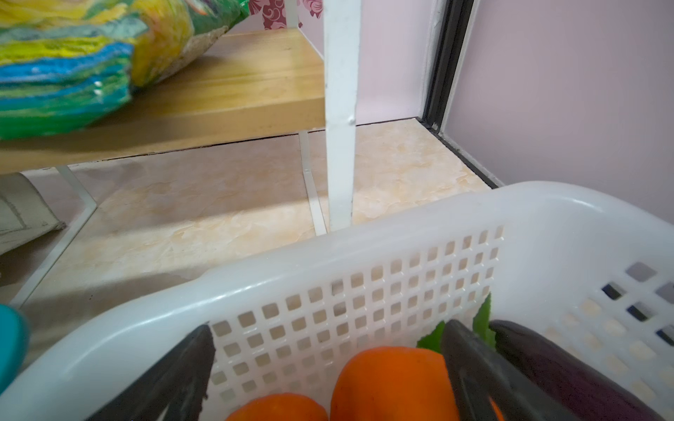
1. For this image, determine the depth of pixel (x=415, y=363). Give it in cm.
10.2 centimeters.
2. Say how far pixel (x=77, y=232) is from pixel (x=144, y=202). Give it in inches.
2.8 inches.
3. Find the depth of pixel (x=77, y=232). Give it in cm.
27.8 centimeters.
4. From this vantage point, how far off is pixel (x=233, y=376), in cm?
11.3 centimeters.
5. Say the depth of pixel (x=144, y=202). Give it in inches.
12.2 inches.
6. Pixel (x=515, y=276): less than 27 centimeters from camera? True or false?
True.
